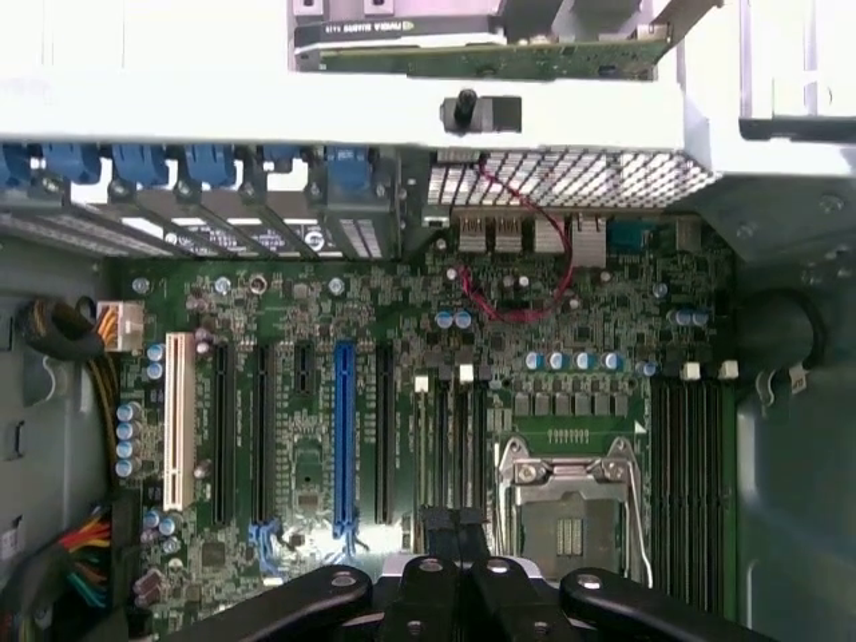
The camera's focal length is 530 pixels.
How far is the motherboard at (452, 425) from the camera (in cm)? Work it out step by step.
True size ≈ 31.4 cm
Endpoints: (122, 439), (731, 414)
Size in pixels = sqrt((731 - 122)^2 + (439 - 414)^2) = 610 px
Distance = focal length * true size / size in pixels = 530 * 31.4 / 610 = 27.3 cm
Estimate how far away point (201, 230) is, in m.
0.206
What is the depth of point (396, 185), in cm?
16.6
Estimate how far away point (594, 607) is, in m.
0.094
